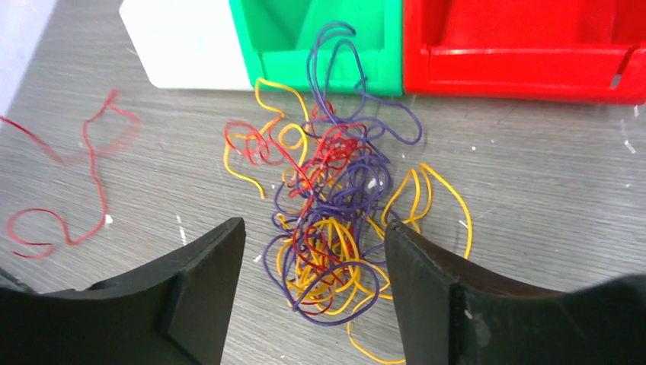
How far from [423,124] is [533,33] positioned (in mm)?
89

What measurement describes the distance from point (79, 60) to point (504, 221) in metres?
0.542

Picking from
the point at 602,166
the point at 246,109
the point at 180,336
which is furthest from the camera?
the point at 246,109

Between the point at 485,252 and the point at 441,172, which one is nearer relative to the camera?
the point at 485,252

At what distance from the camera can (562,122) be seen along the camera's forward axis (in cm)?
19.5

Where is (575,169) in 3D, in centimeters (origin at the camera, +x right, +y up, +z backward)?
(14.7, 1.0, -18.7)

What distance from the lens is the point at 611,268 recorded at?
0.169 metres

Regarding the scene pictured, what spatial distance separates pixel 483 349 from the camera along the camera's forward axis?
2.43 inches

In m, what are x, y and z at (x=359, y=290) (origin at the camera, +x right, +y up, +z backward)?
(0.027, -0.069, -0.218)

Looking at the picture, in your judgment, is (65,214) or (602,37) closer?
(602,37)

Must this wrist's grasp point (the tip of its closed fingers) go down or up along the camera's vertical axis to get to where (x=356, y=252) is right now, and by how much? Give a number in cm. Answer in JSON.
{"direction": "down", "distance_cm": 1.9}

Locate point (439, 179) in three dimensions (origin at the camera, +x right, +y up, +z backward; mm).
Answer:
(79, 4, -215)

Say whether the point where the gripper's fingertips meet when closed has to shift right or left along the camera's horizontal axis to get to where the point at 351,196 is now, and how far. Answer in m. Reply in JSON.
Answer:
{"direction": "right", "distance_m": 0.024}

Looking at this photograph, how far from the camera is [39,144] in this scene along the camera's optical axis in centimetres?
43.3

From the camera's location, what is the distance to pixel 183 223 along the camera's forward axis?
29.6cm

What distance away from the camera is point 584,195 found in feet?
0.596

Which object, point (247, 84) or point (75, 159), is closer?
point (247, 84)

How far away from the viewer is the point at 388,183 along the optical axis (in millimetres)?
222

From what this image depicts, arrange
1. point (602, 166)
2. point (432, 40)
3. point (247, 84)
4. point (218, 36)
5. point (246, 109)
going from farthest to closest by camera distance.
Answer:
point (218, 36)
point (246, 109)
point (247, 84)
point (432, 40)
point (602, 166)

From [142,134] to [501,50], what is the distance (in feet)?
1.105

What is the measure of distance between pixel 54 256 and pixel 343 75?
1.219 feet

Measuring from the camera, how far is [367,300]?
213mm

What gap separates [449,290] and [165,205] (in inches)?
11.50

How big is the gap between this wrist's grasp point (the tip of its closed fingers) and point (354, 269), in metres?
0.063

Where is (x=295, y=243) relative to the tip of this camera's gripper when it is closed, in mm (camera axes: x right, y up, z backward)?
(-11, -16, -50)

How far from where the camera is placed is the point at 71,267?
0.344 m

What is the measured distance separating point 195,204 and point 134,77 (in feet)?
0.654
